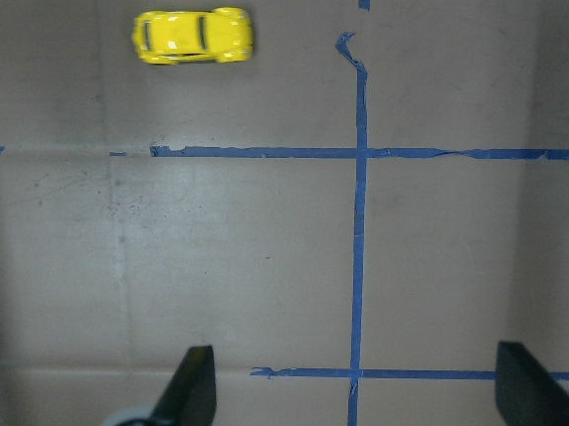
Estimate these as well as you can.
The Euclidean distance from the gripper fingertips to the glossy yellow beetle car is 357 millimeters.
